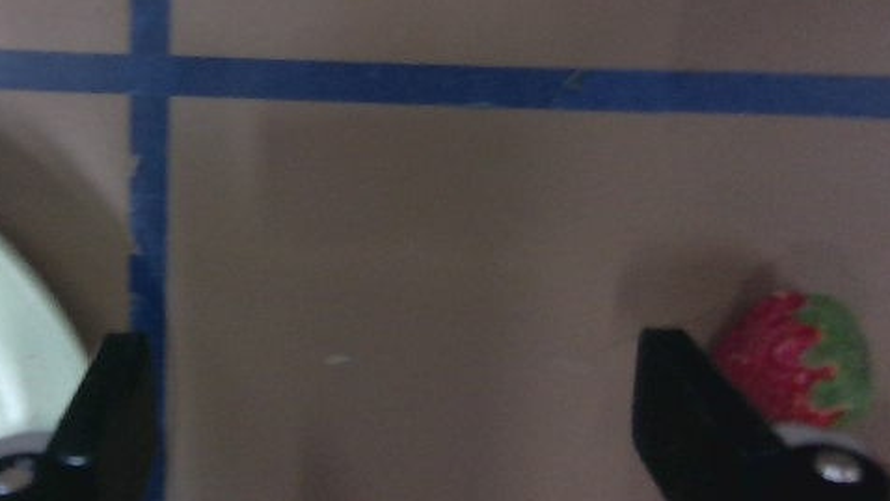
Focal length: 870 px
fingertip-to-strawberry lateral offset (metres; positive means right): 0.091
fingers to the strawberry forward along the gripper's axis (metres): 0.033
